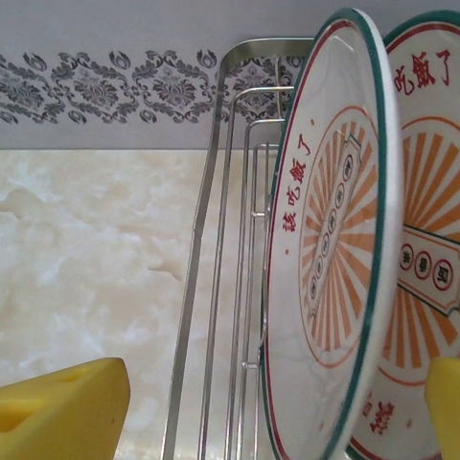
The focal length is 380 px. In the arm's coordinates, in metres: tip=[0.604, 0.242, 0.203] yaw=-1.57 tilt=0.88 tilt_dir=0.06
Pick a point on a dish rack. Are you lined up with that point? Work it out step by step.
Dish rack: pixel (219, 206)
Going straight down, the gripper lands at: (293, 394)
Error right in the picture ≈ -0.058 m
Error up in the picture ≈ 0.146 m
Picture right, in the arm's axes = (cos(yaw), sin(yaw)) = (cos(-1.57), sin(-1.57)) = (0.001, -1.000)
Picture up, in the arm's axes = (-sin(yaw), cos(yaw)) = (1.000, 0.001)
Move = error right · picture right + error up · picture up = -0.058 · (0.001, -1.000) + 0.146 · (1.000, 0.001) = (0.146, 0.058) m
New position = tip + move = (0.604, 0.242) + (0.146, 0.058) = (0.750, 0.300) m
Distance to move = √(0.146² + 0.058²) = 0.157 m
Lined up (within 0.02 m)? 0.157 ≥ 0.02, so no
